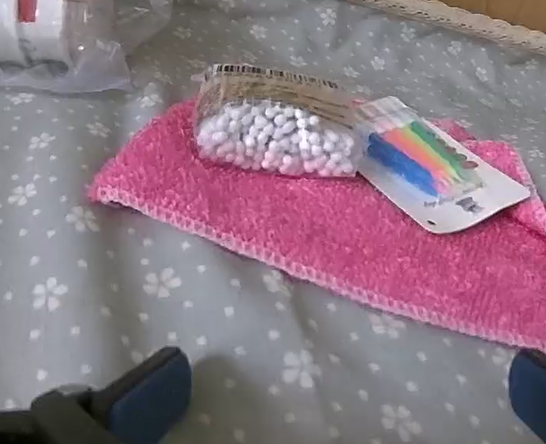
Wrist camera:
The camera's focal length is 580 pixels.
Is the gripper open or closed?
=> Open
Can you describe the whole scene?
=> A pink towel with a lighter stitched edge lies on a grey cloth patterned with white flowers. On the towel are a clear pack of white-tipped cotton swabs and a pack of brightly coloured sticks on a white card. A white item in clear plastic sits at the top left, and two dark gripper fingers show at the bottom corners.
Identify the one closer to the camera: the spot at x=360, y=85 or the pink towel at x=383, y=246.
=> Comparing how far the spot at x=360, y=85 and the pink towel at x=383, y=246 are from the camera, the nearer is the pink towel at x=383, y=246.
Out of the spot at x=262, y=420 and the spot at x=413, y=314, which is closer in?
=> Of the two, the spot at x=262, y=420 and the spot at x=413, y=314, the one nearest the camera is the spot at x=262, y=420.
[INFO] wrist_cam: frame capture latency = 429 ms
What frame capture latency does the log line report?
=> The log line reports a frame capture latency of 429 ms.
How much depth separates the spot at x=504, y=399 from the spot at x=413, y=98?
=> The distance from the camera to the spot at x=413, y=98 minus the distance to the spot at x=504, y=399 comes out to 20.6 cm.
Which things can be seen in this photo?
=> Pink towel, pack of cotton swabs, pack of colourful sticks, white item in clear plastic, floral cloth, gripper fingers
